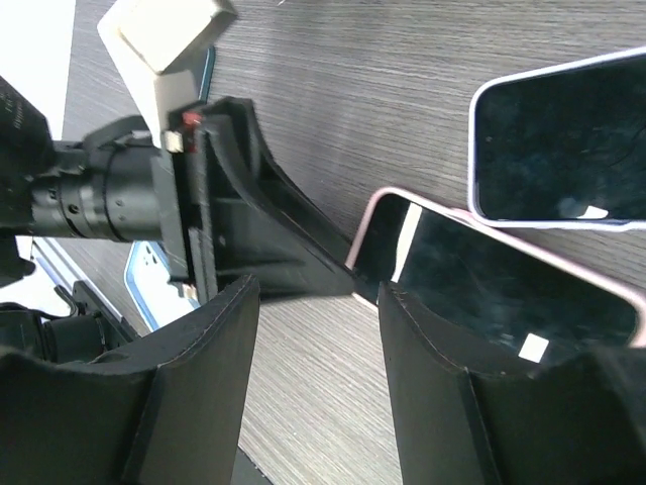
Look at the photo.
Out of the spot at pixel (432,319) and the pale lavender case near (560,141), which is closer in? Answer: I'd say the spot at pixel (432,319).
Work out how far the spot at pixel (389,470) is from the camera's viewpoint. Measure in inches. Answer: Maybe 10.1 in.
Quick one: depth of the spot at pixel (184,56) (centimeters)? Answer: Roughly 17.8 cm.
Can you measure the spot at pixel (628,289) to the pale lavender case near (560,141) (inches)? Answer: About 2.9 in, straight-line.
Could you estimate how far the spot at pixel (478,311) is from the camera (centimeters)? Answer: I'd say 20.7 cm.
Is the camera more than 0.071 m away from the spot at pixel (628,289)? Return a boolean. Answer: True
